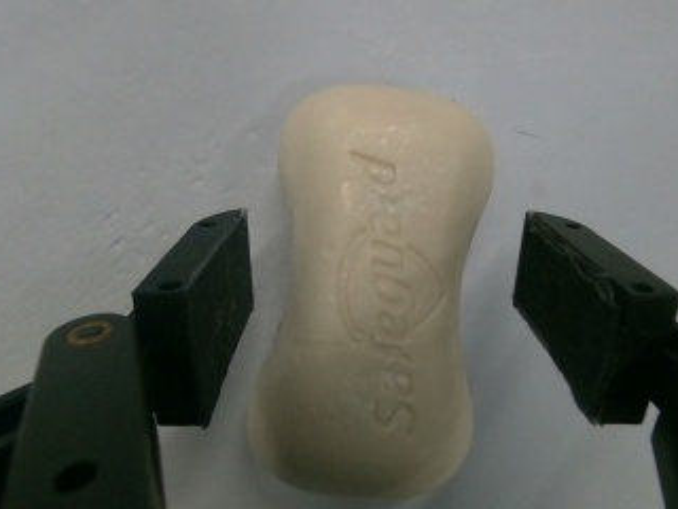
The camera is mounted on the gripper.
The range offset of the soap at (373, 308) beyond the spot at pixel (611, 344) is twenty-two millimetres.
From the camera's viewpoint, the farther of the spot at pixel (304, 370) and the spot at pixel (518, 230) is the spot at pixel (518, 230).
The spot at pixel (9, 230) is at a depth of one hundred twenty-three millimetres.
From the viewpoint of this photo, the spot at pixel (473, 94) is one hundred thirty-three millimetres away.
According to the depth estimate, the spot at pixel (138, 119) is one hundred twenty-six millimetres from the camera.
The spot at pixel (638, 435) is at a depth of one hundred twenty-eight millimetres.
